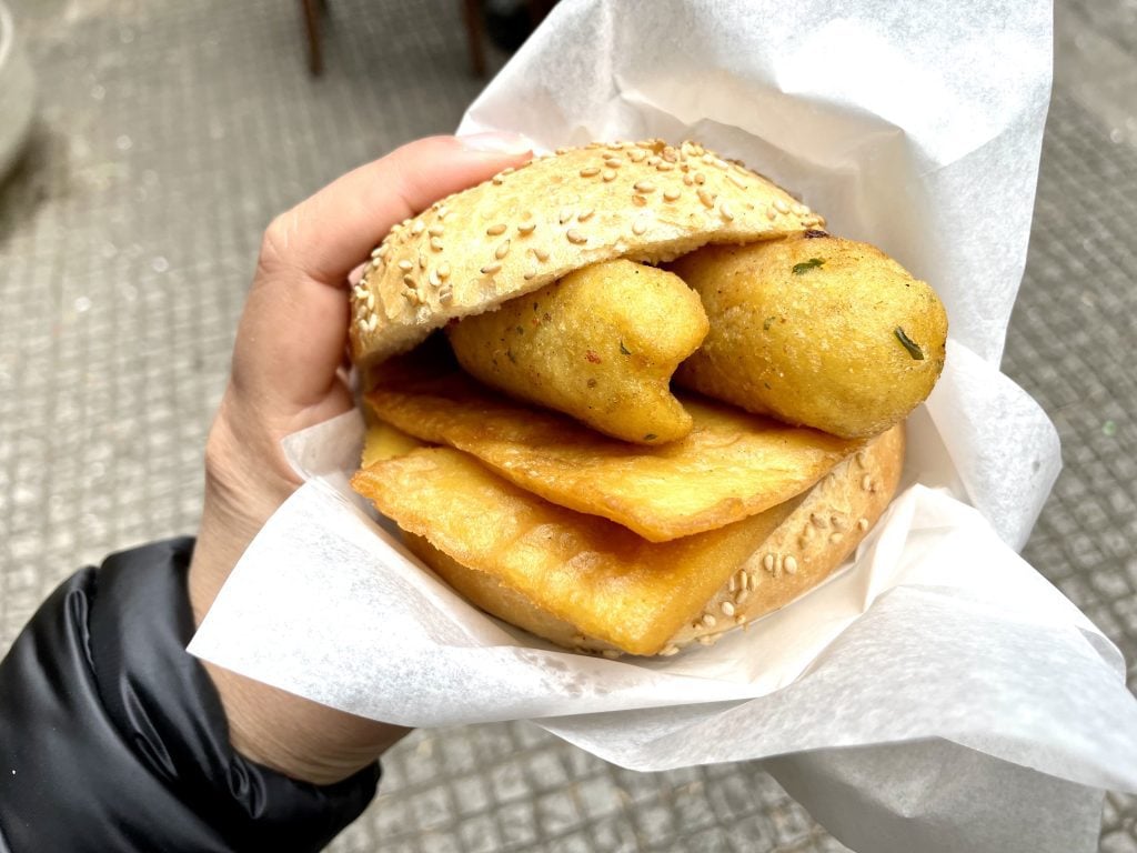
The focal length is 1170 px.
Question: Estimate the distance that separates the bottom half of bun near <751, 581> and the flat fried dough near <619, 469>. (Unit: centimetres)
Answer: 4 centimeters

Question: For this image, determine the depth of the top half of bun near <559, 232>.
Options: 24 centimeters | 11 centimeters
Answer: 24 centimeters

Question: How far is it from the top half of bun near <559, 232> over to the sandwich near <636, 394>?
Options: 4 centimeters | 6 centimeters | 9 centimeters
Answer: 4 centimeters

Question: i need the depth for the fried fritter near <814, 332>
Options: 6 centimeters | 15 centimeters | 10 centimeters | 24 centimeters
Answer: 24 centimeters

